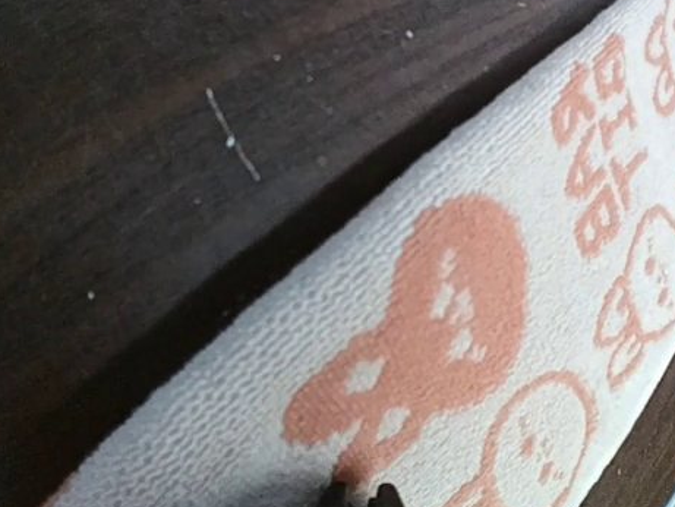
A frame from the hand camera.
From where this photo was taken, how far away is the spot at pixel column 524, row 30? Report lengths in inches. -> 4.5 in or so.
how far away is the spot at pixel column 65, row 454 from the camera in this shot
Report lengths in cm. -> Estimated at 7.2 cm.
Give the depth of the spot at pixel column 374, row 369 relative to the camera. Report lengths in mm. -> I'd estimate 89 mm.
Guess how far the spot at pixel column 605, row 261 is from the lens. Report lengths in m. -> 0.125 m or so.
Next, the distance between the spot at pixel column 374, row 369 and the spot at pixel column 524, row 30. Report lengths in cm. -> Roughly 9.5 cm in a straight line.
